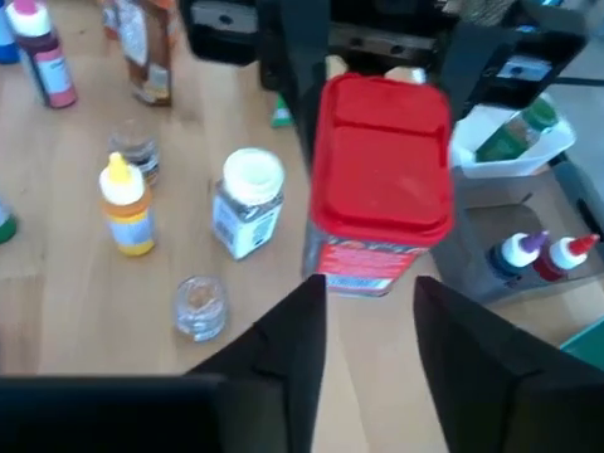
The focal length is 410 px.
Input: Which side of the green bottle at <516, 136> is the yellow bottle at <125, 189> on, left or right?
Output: left
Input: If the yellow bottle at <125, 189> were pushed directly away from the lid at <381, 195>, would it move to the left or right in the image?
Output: left
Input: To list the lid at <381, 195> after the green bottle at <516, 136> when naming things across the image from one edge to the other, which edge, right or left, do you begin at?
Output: right
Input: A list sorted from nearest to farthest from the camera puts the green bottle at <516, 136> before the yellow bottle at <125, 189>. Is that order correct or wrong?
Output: wrong
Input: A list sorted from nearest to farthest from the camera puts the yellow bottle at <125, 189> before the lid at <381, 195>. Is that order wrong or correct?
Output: wrong
